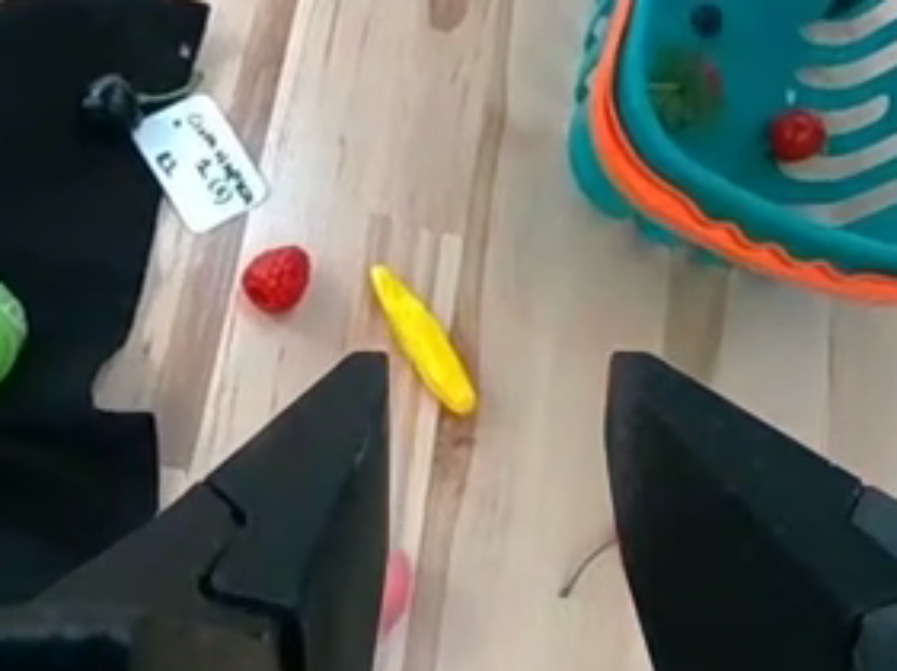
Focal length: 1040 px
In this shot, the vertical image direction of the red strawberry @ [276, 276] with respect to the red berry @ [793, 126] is down.
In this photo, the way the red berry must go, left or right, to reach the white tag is left.
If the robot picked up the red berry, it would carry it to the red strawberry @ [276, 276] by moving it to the left in the frame.
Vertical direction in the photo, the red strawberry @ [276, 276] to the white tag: up.
